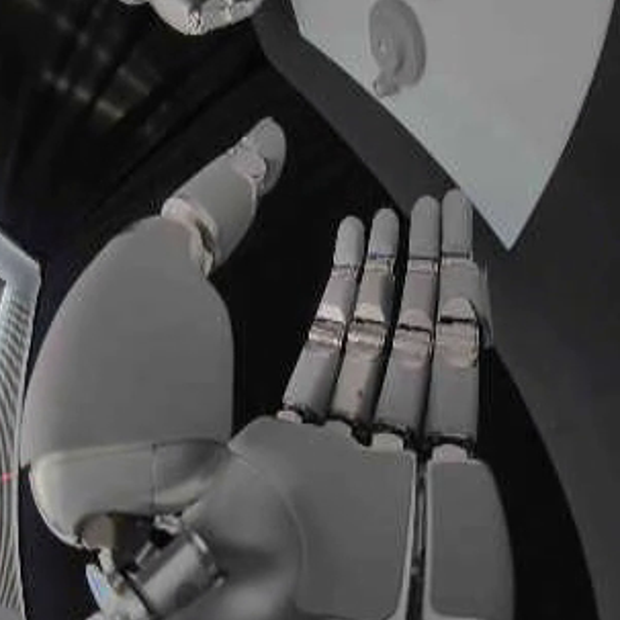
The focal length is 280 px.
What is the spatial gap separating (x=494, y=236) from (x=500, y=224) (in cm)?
2.4

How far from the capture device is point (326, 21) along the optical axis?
275 mm

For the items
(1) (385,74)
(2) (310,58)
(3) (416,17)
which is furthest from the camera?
(2) (310,58)

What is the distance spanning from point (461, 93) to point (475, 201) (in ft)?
0.266

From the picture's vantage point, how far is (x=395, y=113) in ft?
0.862

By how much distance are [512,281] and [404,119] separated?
167mm

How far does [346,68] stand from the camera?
30.9 centimetres

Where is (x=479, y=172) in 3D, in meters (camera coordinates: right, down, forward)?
(0.140, -0.082, 0.190)

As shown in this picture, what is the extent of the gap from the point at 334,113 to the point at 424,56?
334mm

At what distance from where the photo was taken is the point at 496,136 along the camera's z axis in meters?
0.153

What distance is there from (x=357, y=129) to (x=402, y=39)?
0.256m

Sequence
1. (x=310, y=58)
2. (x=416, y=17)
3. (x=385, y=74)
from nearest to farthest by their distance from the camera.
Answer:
1. (x=416, y=17)
2. (x=385, y=74)
3. (x=310, y=58)

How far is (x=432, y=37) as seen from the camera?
0.150m

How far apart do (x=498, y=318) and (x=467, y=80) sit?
20.4cm

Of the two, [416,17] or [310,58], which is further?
[310,58]

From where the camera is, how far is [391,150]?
1.091ft

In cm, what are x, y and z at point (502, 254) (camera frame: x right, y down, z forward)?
(17.6, -3.3, 21.8)

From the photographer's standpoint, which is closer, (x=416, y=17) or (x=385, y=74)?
(x=416, y=17)

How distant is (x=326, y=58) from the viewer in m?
0.355

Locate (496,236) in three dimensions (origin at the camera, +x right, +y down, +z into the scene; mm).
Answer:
(168, -46, 215)

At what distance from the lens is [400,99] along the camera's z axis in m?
0.239

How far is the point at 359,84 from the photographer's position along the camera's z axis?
31.4 centimetres
